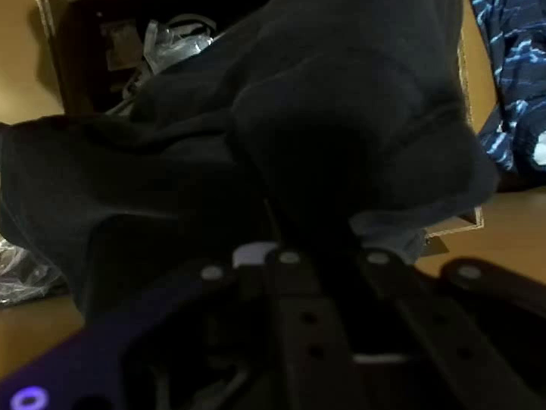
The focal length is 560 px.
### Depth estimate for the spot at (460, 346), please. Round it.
Roughly 10 cm from the viewpoint.

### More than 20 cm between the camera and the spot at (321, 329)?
no

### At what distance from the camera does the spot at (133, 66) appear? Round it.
73 cm, roughly.

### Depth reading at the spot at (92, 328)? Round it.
About 10 cm.

